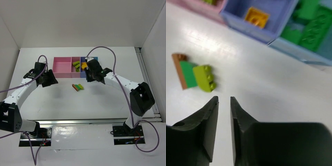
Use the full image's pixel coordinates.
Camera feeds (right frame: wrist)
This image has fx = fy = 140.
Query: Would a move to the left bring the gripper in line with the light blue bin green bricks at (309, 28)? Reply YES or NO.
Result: NO
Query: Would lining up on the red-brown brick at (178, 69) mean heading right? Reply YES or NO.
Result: NO
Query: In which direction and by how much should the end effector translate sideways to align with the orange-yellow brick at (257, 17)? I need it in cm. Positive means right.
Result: 4.8
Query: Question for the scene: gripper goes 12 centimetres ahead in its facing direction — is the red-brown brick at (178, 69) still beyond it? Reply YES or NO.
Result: NO
